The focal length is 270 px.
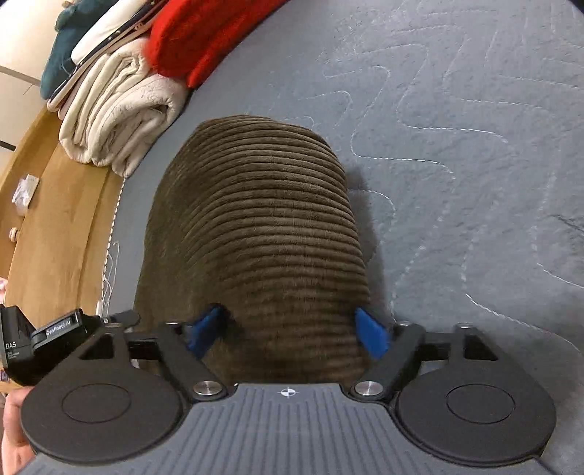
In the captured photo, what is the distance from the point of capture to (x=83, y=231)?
86.4 cm

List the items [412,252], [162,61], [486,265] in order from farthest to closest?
[162,61], [412,252], [486,265]

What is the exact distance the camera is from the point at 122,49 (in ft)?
1.934

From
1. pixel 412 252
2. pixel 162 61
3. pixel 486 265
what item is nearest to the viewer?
pixel 486 265

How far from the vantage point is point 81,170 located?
0.883 meters

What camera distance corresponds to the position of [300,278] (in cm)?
12.7

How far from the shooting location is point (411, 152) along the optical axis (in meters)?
0.176

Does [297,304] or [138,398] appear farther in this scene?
[297,304]

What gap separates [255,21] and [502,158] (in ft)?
2.615

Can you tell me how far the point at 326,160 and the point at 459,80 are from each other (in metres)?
0.141

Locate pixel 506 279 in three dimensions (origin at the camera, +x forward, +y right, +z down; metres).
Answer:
(0.110, 0.114, 0.016)

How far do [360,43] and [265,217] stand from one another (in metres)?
0.285

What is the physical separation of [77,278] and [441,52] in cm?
120.9

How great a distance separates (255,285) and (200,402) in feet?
0.246

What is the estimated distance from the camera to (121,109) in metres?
0.714

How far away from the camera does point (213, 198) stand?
0.143 meters

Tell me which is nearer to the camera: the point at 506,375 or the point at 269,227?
the point at 506,375

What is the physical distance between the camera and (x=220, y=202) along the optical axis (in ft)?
0.462

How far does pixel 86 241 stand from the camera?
0.871 meters

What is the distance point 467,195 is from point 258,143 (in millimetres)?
131

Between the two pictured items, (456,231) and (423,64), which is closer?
(456,231)

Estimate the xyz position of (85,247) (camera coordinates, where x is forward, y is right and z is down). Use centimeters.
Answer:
(86.5, -82.5, -0.8)

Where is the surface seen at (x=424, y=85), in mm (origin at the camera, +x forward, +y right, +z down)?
(181, 115, -141)
